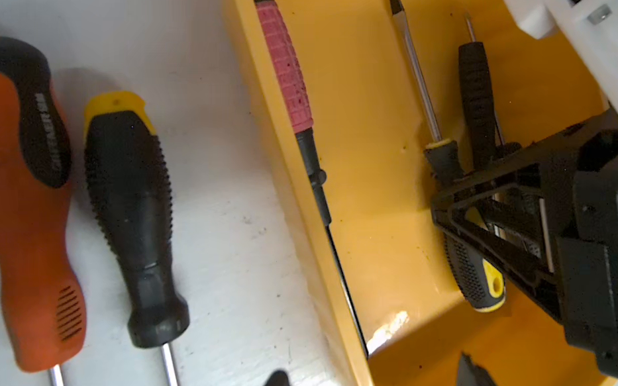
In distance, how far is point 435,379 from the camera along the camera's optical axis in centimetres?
22.9

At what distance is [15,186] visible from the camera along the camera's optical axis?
0.497 feet

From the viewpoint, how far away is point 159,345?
0.177 metres

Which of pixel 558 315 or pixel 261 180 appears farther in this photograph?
pixel 261 180

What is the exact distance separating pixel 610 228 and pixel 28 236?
0.580ft

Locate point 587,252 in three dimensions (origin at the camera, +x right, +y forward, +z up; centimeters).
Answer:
(8.2, 12.3, -1.6)

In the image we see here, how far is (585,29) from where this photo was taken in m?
0.124

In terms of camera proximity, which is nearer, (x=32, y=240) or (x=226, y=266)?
(x=32, y=240)

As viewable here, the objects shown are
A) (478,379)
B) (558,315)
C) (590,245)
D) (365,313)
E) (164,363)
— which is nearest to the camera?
(478,379)

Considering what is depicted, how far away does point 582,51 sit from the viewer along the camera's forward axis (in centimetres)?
12.7

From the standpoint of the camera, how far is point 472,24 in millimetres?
240

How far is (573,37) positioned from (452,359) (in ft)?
0.545

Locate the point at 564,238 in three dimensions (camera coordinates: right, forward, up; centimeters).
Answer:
(7.8, 12.7, -1.3)

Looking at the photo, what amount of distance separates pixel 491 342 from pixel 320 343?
0.095 m

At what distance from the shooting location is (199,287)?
7.81 inches

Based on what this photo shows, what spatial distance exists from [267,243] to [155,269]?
49mm

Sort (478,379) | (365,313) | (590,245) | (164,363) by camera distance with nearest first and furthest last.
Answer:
(478,379)
(590,245)
(164,363)
(365,313)

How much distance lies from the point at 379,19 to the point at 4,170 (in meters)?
0.165

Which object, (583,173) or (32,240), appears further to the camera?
(32,240)

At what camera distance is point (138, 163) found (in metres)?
0.166

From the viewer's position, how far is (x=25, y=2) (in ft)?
0.571

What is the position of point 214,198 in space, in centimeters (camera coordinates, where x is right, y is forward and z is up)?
(-3.8, 19.9, -0.1)

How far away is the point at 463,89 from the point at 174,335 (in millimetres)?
174
